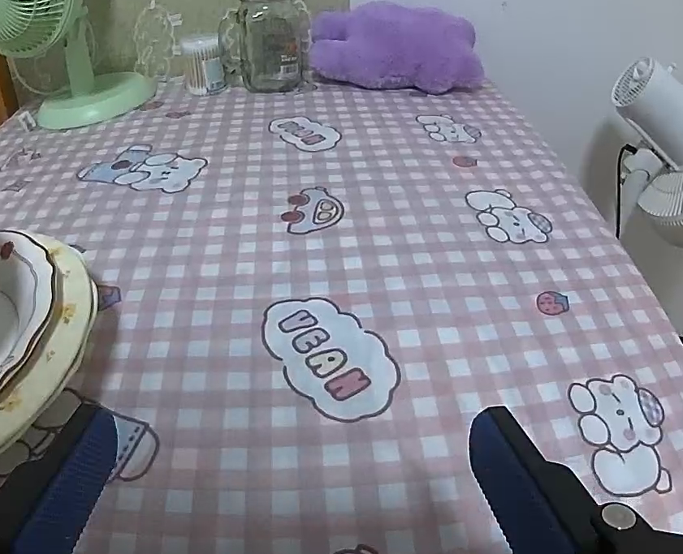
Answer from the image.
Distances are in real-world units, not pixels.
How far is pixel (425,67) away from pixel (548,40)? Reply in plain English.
They're about 25.1 cm apart.

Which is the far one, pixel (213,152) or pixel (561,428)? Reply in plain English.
Pixel (213,152), by depth.

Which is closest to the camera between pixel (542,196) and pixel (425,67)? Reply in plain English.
The nearer one is pixel (542,196).

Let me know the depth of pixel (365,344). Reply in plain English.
Roughly 28.4 cm.

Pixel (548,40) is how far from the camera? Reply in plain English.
Its depth is about 66.9 cm.

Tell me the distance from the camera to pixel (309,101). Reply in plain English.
Close to 58.3 cm.

